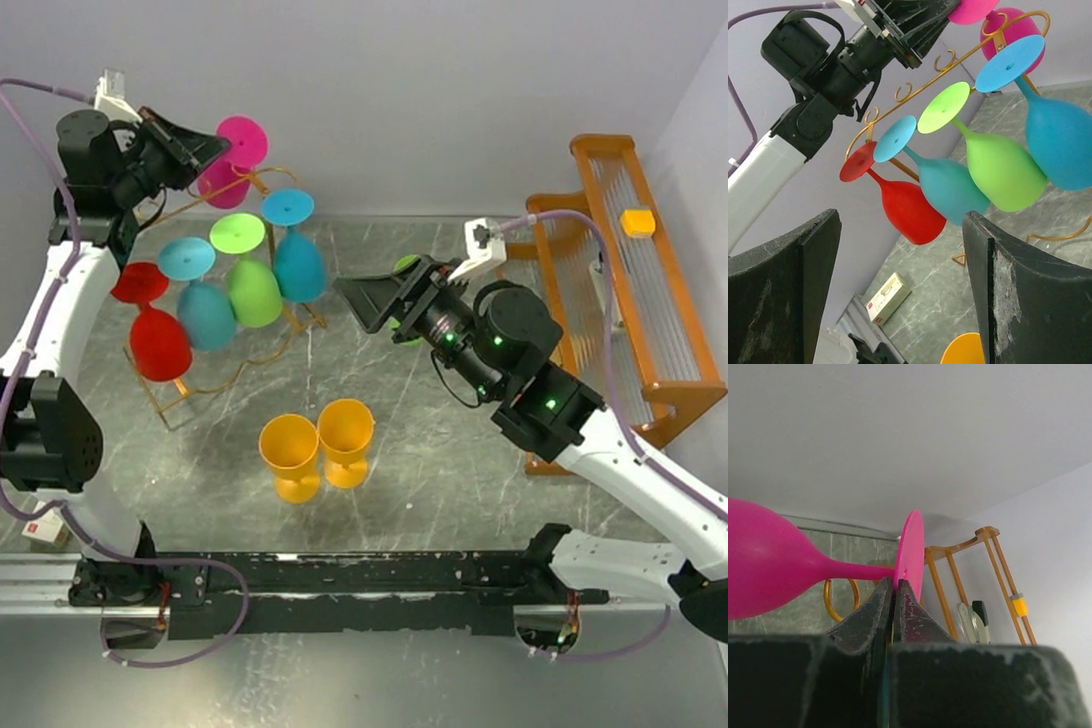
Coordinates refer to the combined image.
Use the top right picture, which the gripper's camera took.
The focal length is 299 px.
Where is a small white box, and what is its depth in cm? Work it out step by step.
Location: (887, 297)
Opposite edges: (870, 319), (903, 281)
Span in the image = √((903 − 870)² + (319 − 281)²) = 50 px
Actual span ≈ 11.7 cm
Depth = focal length × actual span ÷ span in the image = 299 × 11.7 ÷ 50 = 70.0 cm
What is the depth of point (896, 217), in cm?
46.0
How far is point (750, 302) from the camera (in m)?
0.068
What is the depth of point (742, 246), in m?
0.665
